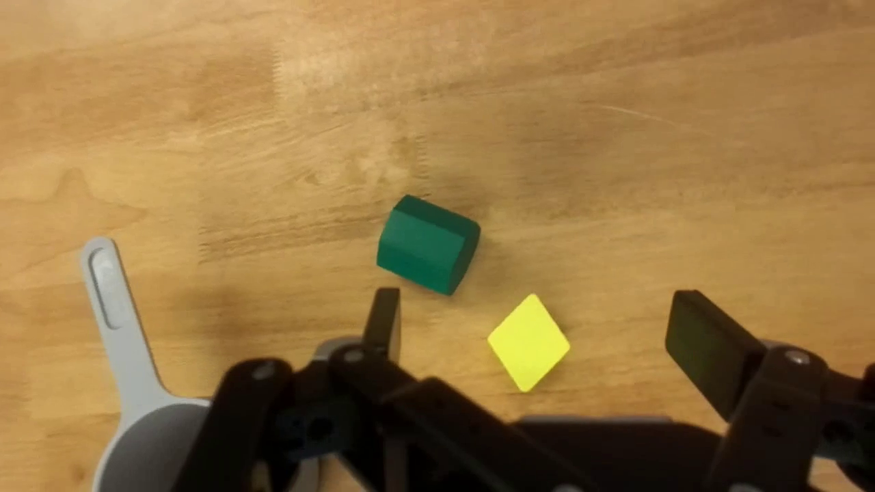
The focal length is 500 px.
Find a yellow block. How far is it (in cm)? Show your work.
Position in the image: (528, 343)
Opposite edges: (508, 315), (548, 372)
Apparent size = √((548 − 508)² + (372 − 315)²) = 70 px
True size ≈ 2.9 cm
Depth = focal length × true size / apparent size = 500 × 2.9 / 70 = 20.7 cm
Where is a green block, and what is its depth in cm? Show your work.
Position in the image: (429, 244)
Opposite edges: (411, 281), (442, 208)
Apparent size = √((442 − 411)² + (281 − 208)²) = 79 px
True size ≈ 3.7 cm
Depth = focal length × true size / apparent size = 500 × 3.7 / 79 = 23.4 cm
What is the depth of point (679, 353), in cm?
15.3
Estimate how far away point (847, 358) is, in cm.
22.2
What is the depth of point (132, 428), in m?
0.215
